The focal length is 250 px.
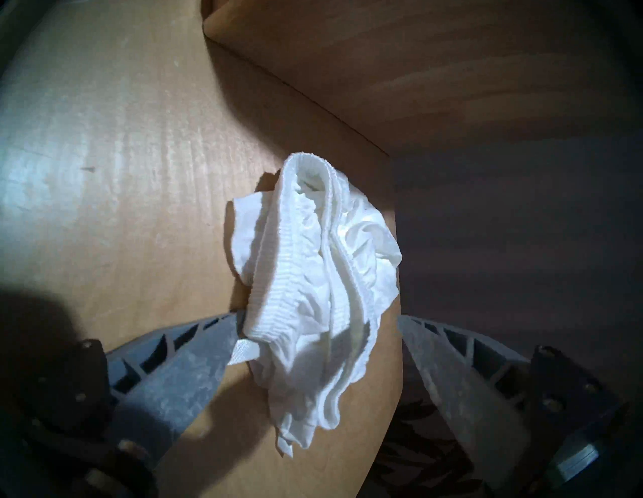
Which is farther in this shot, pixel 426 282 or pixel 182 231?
pixel 426 282

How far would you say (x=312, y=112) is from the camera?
0.19 meters

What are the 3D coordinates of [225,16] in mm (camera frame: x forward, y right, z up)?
(93, -43, 107)

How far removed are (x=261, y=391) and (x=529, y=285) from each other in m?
0.85

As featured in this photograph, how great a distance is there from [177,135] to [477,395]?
141 millimetres

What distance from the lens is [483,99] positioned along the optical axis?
18.2cm

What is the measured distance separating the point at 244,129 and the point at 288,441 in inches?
7.44

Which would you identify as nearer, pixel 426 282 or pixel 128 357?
pixel 128 357

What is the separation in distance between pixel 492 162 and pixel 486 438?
2.618ft

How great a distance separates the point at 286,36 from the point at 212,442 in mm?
206

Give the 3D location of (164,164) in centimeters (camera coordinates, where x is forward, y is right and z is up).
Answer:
(9.1, -6.1, 3.3)

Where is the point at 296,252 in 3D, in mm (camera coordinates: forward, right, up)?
(106, -9, -3)

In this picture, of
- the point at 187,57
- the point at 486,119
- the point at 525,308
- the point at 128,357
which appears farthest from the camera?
the point at 525,308

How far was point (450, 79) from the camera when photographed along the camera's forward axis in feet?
0.51

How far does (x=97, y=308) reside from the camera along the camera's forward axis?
69mm

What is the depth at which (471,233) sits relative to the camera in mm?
712

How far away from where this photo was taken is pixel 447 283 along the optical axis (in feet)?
2.55

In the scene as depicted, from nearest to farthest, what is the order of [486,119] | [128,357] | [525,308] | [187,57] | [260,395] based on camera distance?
[128,357] → [187,57] → [260,395] → [486,119] → [525,308]

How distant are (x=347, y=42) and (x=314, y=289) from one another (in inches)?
5.17

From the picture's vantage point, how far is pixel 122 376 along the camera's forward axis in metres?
0.06

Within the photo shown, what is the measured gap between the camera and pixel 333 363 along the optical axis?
0.11 meters

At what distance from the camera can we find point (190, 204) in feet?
0.33
